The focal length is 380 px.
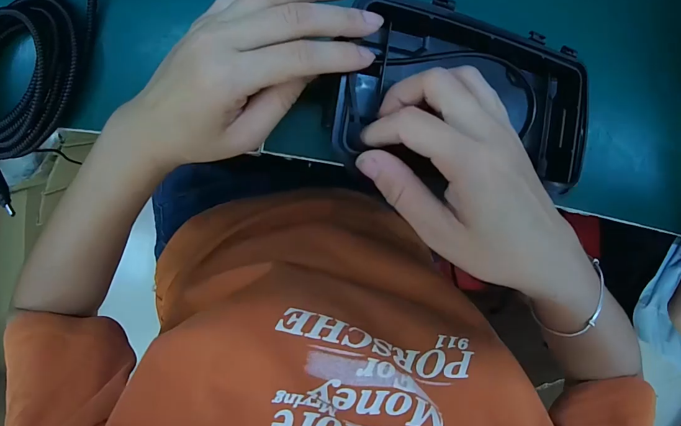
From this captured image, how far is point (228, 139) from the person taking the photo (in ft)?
0.63

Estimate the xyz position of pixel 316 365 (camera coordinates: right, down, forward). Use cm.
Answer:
(-1.3, 8.1, 18.9)

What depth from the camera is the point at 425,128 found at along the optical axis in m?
0.18

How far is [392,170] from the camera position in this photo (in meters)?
0.19

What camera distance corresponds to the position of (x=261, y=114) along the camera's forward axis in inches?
7.62

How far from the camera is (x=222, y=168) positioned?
15.80 inches

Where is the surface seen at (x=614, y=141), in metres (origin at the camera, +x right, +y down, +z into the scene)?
(0.268, -0.069, 0.297)

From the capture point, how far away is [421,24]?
226 mm

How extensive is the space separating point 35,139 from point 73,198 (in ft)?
0.20

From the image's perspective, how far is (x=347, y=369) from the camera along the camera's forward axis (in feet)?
0.63

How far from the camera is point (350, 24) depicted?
0.17m

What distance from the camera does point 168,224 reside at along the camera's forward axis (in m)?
0.42

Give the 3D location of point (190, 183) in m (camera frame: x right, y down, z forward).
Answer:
(-0.171, -0.033, 0.410)
